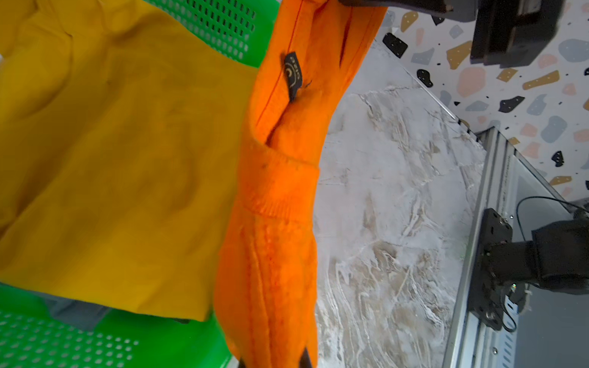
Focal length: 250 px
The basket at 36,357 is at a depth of 15 centimetres.
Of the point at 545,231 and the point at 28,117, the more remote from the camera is the point at 545,231.
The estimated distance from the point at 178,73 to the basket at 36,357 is 23 centimetres.
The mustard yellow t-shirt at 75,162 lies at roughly 18 centimetres from the camera.
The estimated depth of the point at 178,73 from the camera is 25 centimetres.
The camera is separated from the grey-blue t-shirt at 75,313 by 19 centimetres.
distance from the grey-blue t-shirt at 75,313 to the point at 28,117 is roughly 14 centimetres
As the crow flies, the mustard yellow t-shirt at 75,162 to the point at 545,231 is 59 centimetres.
